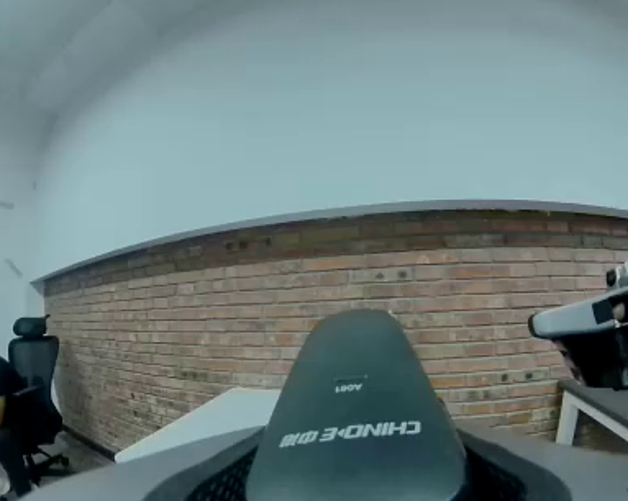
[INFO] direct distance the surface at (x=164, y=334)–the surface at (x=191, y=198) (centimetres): 68
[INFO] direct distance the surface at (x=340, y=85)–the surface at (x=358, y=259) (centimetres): 69
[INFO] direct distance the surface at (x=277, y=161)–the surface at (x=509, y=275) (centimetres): 96
